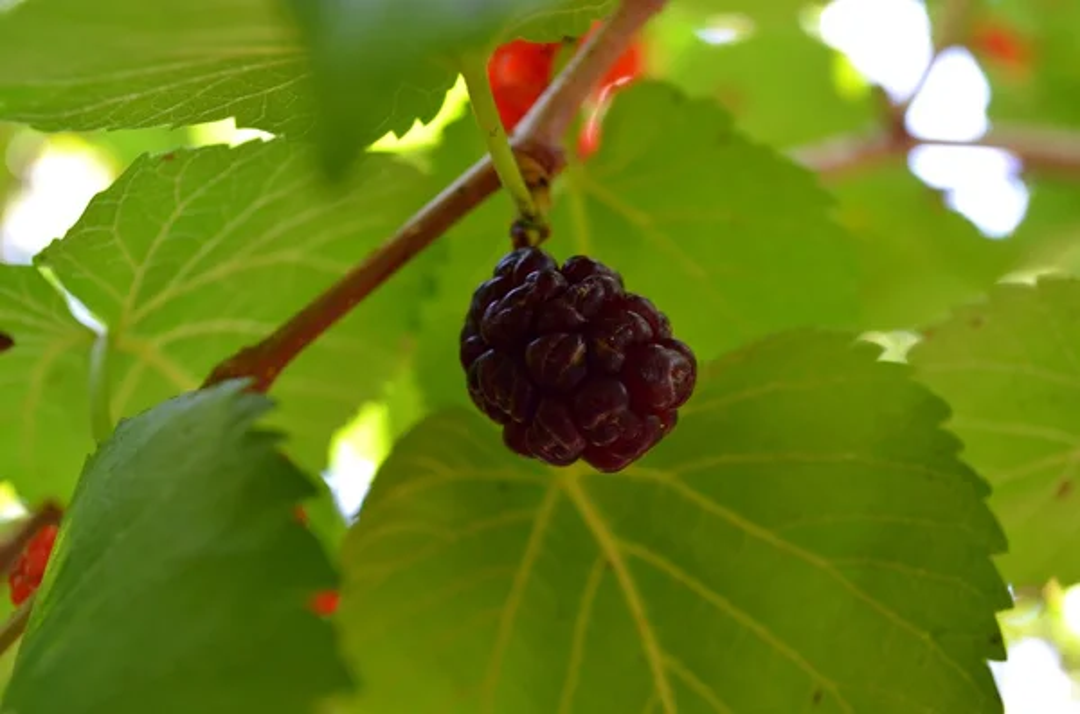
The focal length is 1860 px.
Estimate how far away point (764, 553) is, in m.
0.16
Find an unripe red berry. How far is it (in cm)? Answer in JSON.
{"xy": [31, 565], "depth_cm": 16.9}
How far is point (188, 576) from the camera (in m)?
0.12
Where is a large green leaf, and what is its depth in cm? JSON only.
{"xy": [666, 231], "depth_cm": 19.4}
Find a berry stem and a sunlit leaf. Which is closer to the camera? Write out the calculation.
Berry stem: at (497, 137), depth ≈ 14.6 cm
Sunlit leaf: at (243, 277), depth ≈ 17.5 cm
Depths: 14.6 < 17.5
Closer: berry stem
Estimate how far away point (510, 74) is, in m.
0.19
